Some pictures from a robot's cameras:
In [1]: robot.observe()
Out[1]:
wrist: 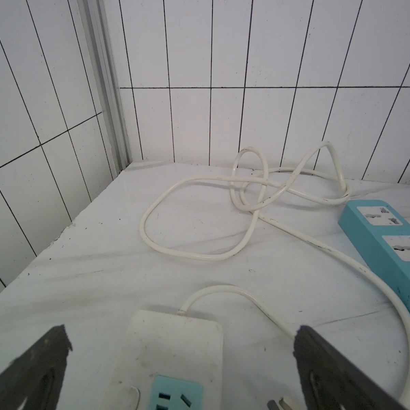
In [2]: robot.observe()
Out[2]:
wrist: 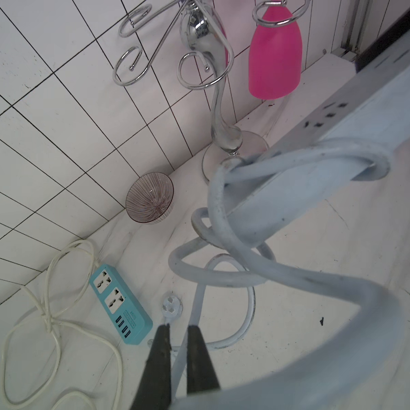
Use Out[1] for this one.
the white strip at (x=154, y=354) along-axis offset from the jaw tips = 3.9 cm
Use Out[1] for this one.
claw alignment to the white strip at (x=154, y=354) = left 1.4 cm; down 7.4 cm
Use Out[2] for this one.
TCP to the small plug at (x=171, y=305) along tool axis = 23.0 cm
